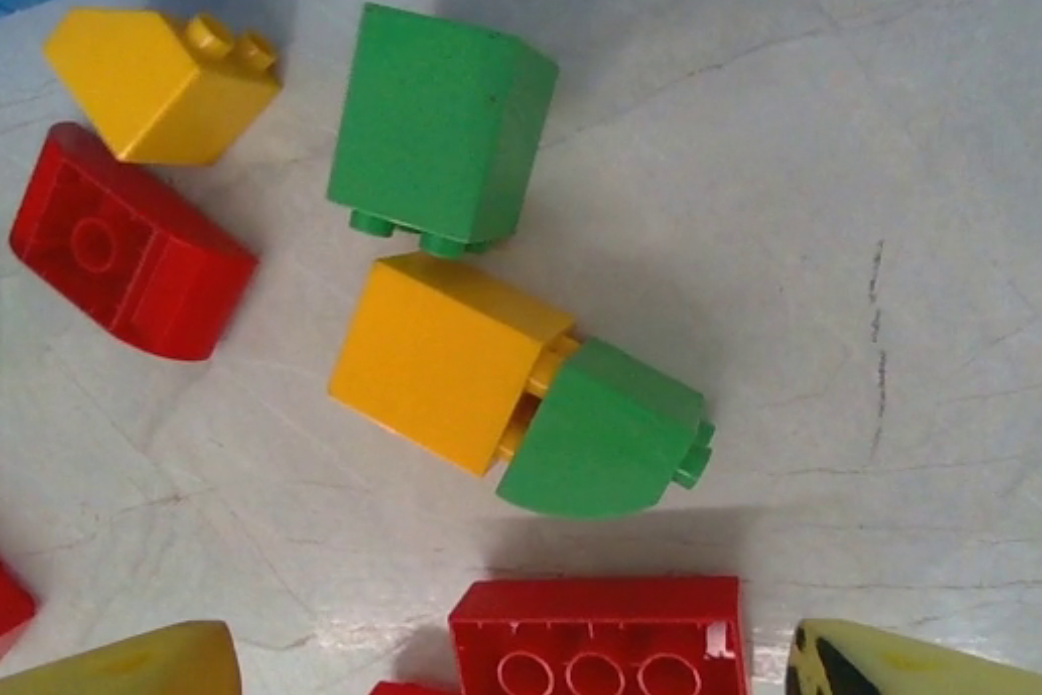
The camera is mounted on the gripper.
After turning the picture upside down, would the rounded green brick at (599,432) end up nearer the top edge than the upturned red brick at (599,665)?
no

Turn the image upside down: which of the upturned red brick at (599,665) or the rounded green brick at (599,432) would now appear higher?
the upturned red brick

